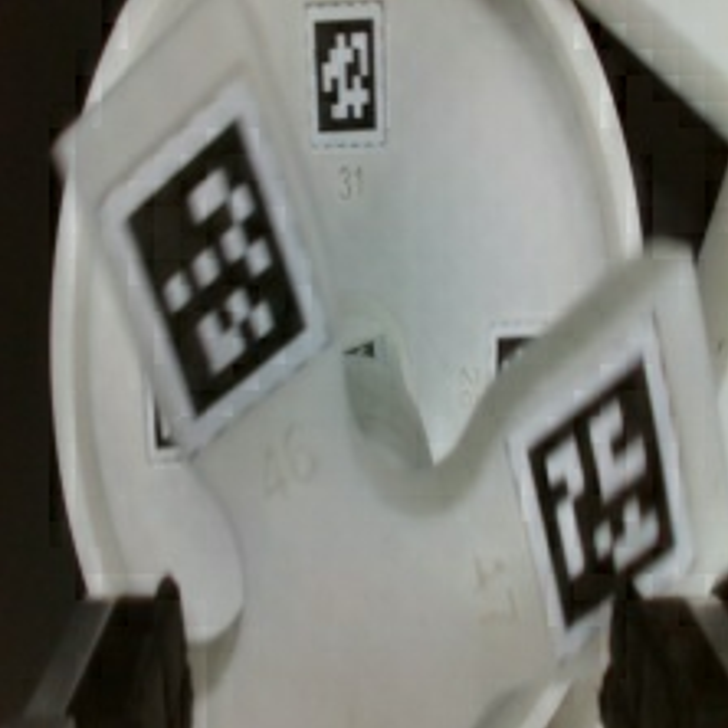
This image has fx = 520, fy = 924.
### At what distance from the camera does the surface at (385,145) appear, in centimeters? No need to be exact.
18 centimeters

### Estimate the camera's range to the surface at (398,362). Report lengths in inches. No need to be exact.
7 inches

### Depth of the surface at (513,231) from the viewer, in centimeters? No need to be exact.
18 centimeters

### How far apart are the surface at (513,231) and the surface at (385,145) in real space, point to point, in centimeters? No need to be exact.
5 centimeters

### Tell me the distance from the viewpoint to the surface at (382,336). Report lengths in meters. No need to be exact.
0.18 meters

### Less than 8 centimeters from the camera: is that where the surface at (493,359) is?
no

